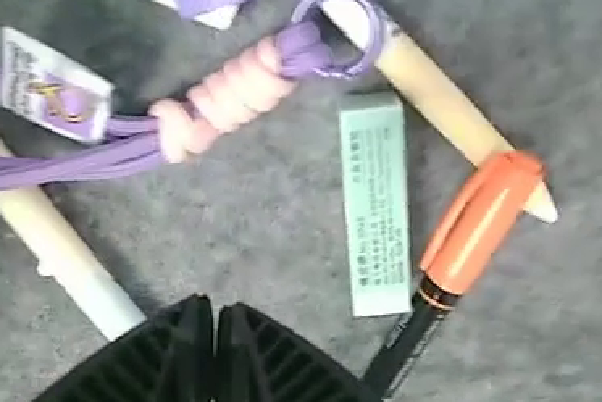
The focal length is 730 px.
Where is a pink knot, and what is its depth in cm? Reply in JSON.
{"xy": [228, 97], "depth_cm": 18.3}
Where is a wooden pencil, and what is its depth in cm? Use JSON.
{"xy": [436, 105], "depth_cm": 18.8}
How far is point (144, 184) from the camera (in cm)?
20.6
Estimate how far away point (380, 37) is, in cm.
18.3
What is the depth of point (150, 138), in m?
0.189
